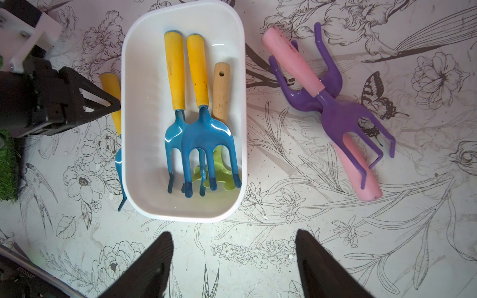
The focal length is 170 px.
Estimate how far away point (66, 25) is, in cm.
32.6
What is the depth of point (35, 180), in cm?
33.7
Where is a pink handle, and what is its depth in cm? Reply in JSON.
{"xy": [275, 41], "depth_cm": 21.0}
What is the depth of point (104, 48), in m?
0.307
